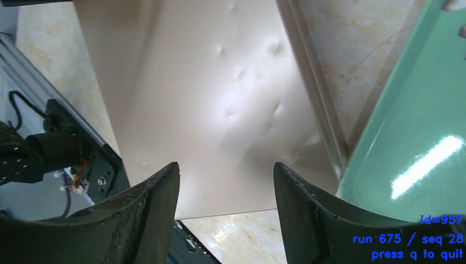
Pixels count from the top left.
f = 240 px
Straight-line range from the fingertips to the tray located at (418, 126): 152 mm.
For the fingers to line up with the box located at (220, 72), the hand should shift 6 mm to the left.
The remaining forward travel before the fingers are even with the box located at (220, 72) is 71 mm.
